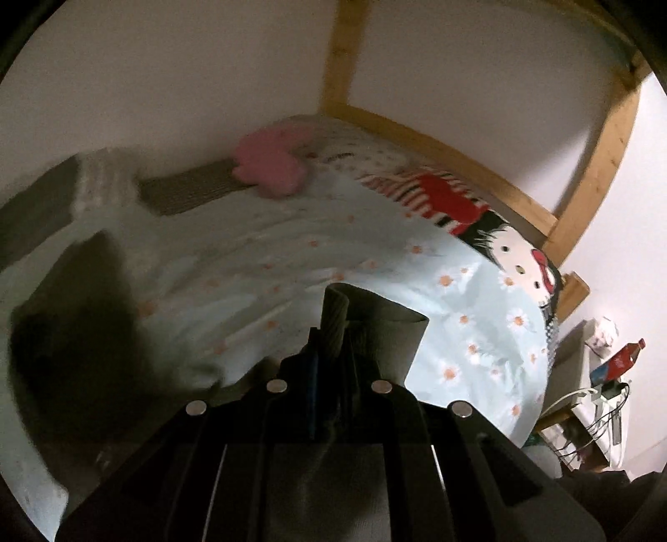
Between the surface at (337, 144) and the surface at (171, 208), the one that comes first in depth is the surface at (171, 208).
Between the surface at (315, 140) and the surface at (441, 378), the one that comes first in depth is the surface at (441, 378).
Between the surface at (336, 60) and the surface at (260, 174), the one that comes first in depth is the surface at (260, 174).
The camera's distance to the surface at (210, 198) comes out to 688 mm.
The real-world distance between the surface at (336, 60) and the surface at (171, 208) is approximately 956 mm.
